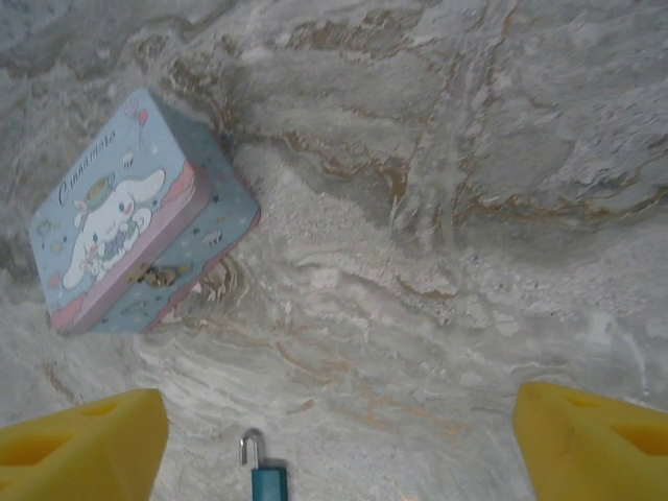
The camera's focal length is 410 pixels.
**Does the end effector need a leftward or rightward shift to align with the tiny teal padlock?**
left

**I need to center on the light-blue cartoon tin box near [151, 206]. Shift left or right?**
left

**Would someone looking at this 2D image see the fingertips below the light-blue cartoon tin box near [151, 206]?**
Yep.

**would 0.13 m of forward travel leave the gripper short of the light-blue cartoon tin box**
Yep.

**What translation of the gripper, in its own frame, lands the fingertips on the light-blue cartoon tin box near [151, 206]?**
Left 0.132 m, then down 0.025 m, then forward 0.203 m.

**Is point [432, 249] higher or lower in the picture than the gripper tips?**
Higher.

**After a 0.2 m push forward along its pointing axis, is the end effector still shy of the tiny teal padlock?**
Nope.

